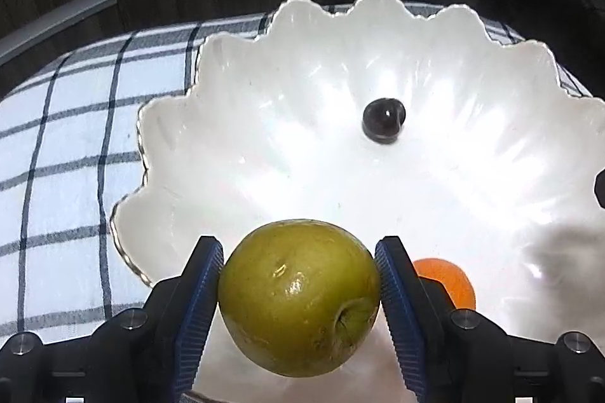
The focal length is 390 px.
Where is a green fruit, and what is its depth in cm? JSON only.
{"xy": [299, 295], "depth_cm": 9.1}
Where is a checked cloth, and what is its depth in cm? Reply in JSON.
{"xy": [48, 158], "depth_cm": 24.2}
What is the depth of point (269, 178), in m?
0.24
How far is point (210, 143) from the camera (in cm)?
21.8
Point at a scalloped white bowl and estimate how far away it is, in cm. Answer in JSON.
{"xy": [487, 44], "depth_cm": 24.9}
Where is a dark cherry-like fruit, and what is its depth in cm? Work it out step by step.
Location: (384, 118)
Endpoints: (373, 141), (391, 97)
Apparent span = sqrt((391 - 373)**2 + (141 - 97)**2) = 48 px
Actual span ~ 3.1 cm
Depth = focal length * actual span / apparent span = 390 * 3.1 / 48 = 25.2 cm
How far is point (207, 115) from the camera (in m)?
0.22
